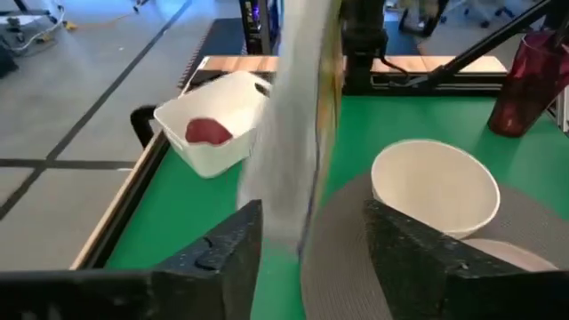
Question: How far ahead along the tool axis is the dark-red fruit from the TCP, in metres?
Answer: Approximately 0.357 metres

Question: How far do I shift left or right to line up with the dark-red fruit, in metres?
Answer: Left by 0.140 metres

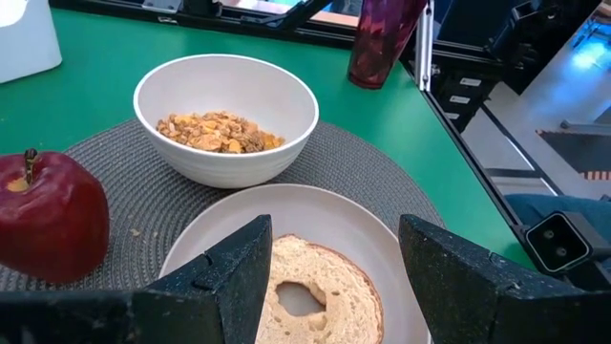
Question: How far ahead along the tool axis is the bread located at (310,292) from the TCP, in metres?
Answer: Approximately 0.080 metres

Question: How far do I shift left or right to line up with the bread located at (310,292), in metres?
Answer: Left by 0.009 metres

